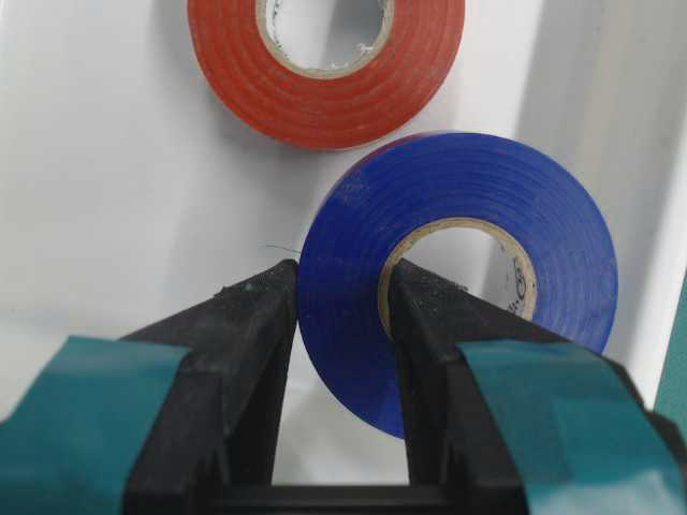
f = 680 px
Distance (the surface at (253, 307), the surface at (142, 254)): 0.109 meters.
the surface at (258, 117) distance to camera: 0.187 meters.
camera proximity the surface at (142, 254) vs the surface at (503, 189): The surface at (503, 189).
